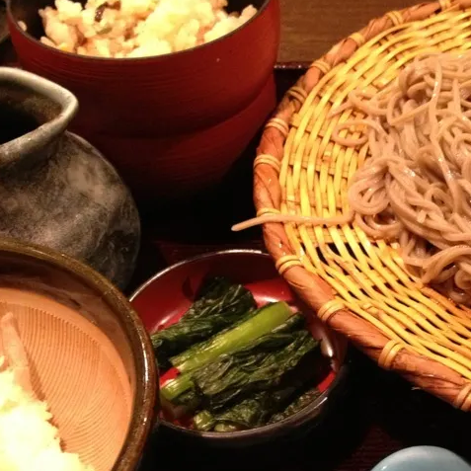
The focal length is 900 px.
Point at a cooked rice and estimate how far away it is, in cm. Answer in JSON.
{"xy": [141, 19], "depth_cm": 39.4}
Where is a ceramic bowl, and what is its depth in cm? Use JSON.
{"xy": [265, 290], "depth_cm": 39.5}
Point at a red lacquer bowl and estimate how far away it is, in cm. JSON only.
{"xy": [185, 153], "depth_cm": 38.0}
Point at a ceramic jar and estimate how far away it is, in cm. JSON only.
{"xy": [12, 170], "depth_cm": 30.8}
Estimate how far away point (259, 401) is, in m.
0.336
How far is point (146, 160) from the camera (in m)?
0.380
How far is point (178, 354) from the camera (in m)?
0.357
